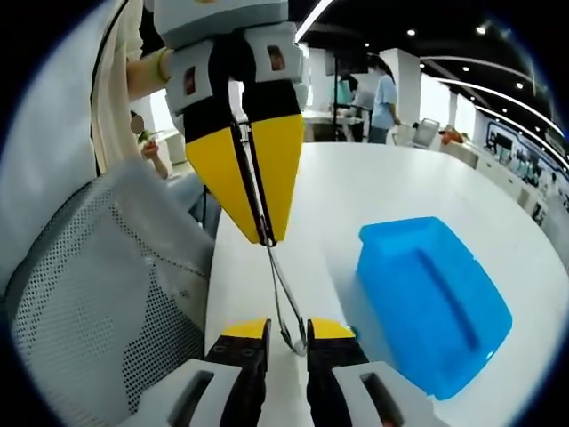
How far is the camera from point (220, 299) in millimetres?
172

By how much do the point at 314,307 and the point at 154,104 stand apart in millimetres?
4800

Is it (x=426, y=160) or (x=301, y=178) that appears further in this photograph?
(x=426, y=160)

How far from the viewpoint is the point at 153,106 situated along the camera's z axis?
107.16 inches

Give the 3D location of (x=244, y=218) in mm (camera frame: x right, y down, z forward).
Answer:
(-16, -3, 69)

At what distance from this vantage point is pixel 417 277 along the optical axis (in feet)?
0.562

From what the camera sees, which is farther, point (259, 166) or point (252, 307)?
point (252, 307)

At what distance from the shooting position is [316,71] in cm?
283.7

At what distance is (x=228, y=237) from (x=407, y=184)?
15.62 inches

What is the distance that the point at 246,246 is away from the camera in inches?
9.18

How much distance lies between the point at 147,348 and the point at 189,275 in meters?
0.105

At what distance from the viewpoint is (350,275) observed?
0.191 m

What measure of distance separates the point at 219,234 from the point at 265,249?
0.077m

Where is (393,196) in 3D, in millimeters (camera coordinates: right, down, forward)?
(208, -60, 322)

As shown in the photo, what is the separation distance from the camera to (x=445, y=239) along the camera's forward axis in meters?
0.159

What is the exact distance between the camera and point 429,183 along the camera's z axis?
1.238 ft

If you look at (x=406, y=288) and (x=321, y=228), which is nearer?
(x=406, y=288)

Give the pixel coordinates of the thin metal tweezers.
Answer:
(279, 286)
